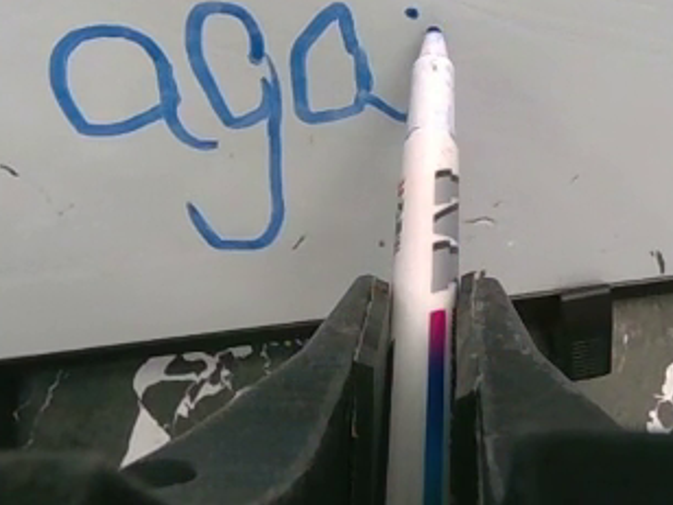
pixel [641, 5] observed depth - 17.6 cm
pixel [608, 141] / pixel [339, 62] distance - 6.1 cm
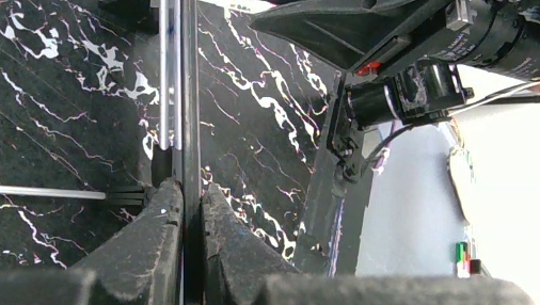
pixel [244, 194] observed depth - 44.8 cm
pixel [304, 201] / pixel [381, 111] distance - 18.8 cm
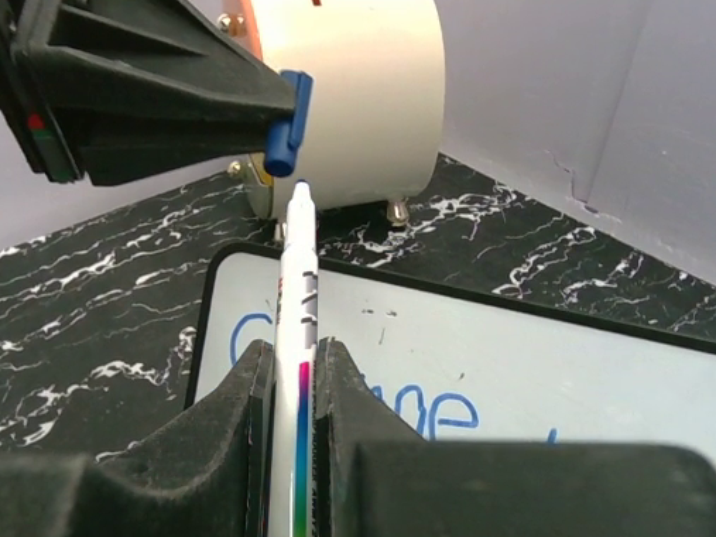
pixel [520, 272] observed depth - 61.7 cm
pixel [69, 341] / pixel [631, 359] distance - 46.2 cm
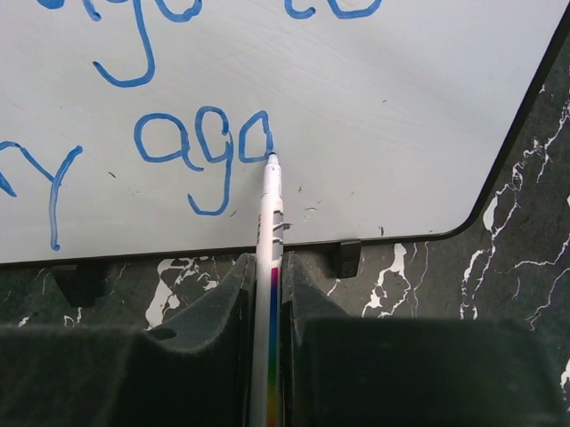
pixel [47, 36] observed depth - 14.1 cm
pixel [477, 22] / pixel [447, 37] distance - 1.2 cm
